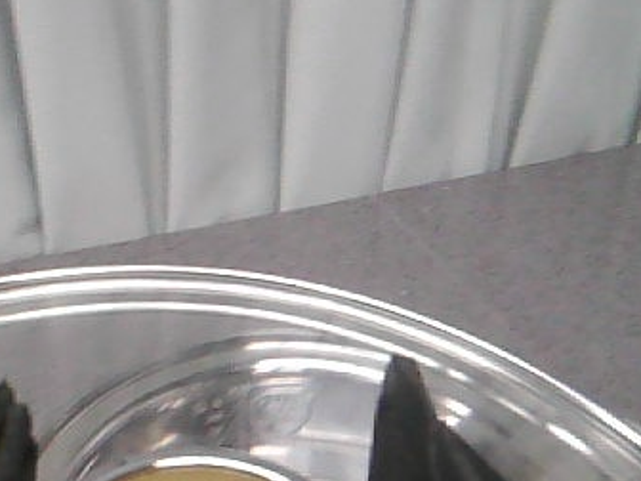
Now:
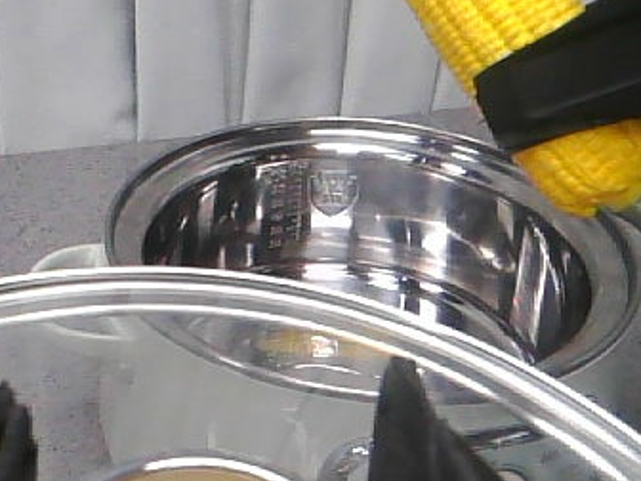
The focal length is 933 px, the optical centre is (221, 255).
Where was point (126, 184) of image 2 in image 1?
hidden
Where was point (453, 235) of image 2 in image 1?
hidden
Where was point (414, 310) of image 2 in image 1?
out of view
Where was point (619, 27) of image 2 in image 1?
moved
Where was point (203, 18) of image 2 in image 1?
[112, 117]
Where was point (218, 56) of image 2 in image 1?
[133, 156]
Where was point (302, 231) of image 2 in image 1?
hidden
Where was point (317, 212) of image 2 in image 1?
[254, 431]
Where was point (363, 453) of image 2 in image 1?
out of view
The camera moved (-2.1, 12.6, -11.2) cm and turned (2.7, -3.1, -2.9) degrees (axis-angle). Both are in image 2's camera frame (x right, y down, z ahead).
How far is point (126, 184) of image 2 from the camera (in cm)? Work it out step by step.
Match in image 1: hidden, so can't triangulate
Depth ≈ 45.7 cm
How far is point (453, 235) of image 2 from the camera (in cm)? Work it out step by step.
Match in image 1: hidden, so can't triangulate
Depth ≈ 50.9 cm
